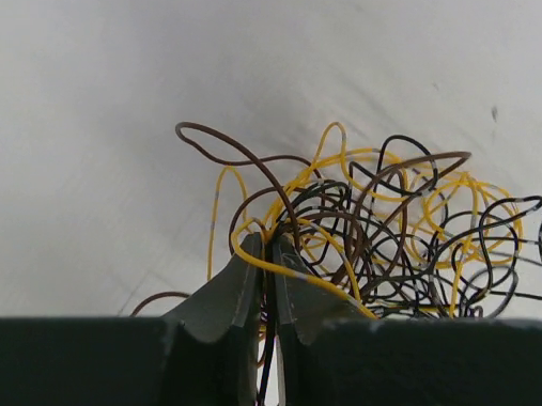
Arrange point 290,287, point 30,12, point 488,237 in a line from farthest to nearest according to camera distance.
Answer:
point 488,237, point 30,12, point 290,287

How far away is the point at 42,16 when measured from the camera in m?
0.185

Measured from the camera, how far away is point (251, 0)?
0.188 m

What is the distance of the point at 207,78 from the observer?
0.194 m

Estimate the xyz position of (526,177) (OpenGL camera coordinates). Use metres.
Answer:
(0.129, 0.013, -0.212)

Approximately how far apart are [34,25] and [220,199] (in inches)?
4.59

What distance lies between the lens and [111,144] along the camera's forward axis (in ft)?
0.654

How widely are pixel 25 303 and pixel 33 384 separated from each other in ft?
0.736

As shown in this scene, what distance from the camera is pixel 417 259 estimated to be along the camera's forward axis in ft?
0.691

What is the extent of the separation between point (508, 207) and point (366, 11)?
12.1 cm

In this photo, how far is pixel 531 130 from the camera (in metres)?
0.207

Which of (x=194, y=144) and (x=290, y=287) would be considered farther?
(x=194, y=144)

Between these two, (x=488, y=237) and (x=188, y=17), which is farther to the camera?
(x=488, y=237)

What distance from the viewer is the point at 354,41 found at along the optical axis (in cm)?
19.4

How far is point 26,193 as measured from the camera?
0.204 meters

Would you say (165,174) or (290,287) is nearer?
(290,287)

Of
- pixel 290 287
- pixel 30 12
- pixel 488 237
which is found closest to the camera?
pixel 290 287

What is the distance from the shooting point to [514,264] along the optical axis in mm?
221

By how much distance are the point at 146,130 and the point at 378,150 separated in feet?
0.370

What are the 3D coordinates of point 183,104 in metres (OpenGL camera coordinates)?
(-0.043, 0.047, -0.196)

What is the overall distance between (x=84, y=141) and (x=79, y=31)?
0.051 metres

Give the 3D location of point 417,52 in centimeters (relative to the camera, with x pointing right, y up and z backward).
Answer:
(6.8, 7.1, -19.6)

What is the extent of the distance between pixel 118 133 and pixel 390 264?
0.145 metres
